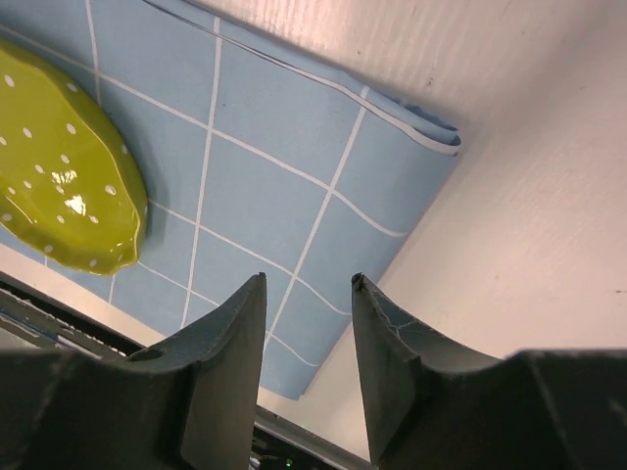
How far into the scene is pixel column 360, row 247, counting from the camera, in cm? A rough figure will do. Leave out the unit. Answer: 24
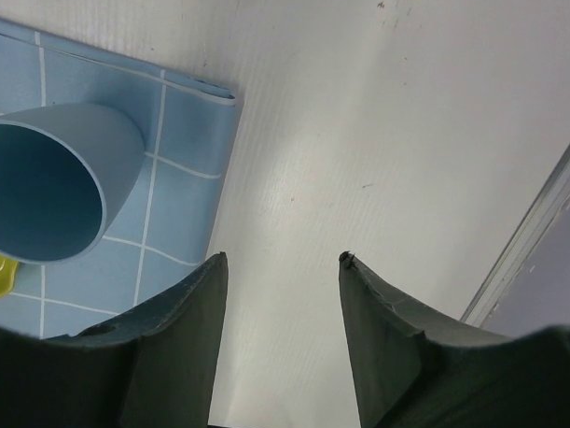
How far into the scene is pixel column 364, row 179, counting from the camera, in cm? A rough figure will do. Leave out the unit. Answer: 29
